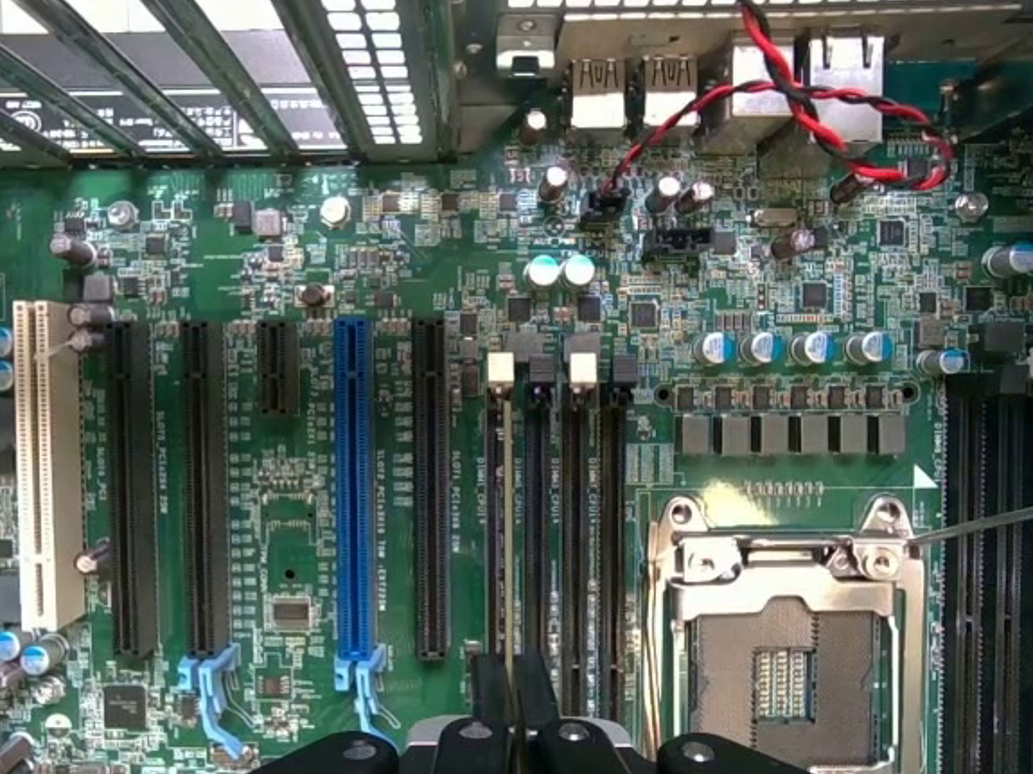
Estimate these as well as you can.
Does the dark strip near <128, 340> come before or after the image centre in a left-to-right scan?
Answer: Before.
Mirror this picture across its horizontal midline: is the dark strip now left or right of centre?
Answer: Left.
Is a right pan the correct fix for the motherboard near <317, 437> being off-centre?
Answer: No.
